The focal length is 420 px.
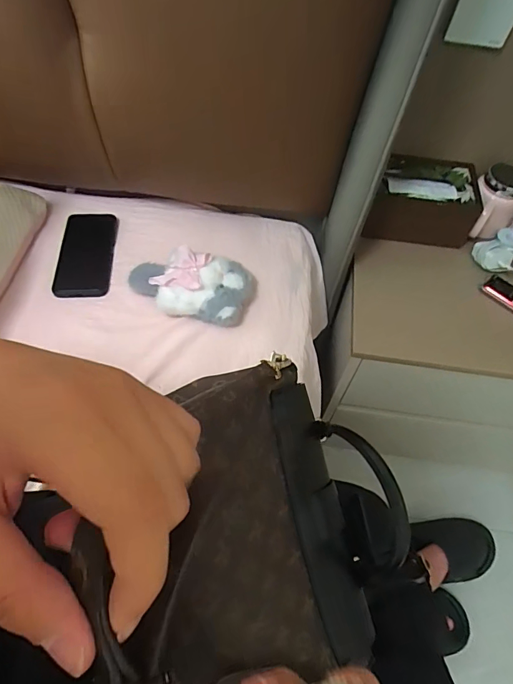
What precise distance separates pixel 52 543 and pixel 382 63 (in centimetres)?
60.7

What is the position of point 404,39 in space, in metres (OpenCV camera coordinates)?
(0.173, -0.352, 0.494)

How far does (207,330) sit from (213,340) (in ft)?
0.057

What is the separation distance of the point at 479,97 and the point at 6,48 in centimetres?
69.0

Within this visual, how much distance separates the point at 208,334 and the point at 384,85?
38.9 centimetres

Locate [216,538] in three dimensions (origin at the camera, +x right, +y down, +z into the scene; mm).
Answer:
(-28, 138, 297)

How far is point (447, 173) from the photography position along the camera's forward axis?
0.788 m

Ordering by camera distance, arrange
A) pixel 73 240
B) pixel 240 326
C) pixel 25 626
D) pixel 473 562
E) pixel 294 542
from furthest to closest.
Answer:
pixel 473 562 > pixel 73 240 > pixel 240 326 > pixel 294 542 > pixel 25 626

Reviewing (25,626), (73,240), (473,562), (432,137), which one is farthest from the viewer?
(473,562)

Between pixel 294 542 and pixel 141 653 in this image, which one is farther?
pixel 294 542

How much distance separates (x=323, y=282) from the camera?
2.570ft

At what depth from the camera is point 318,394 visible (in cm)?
66.4

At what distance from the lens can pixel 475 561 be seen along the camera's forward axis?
0.877 metres

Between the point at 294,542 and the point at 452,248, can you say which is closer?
the point at 294,542

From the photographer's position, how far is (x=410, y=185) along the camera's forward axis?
2.517 feet

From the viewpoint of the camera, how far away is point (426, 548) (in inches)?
33.08

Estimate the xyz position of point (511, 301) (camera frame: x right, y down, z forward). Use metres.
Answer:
(0.431, -0.068, 0.717)

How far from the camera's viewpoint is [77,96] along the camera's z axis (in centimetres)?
58.4

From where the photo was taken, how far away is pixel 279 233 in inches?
28.26

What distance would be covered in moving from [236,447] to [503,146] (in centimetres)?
76.5

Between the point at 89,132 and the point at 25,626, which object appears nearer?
the point at 25,626

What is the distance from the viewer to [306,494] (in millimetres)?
386

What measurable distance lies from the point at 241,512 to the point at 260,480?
33 millimetres
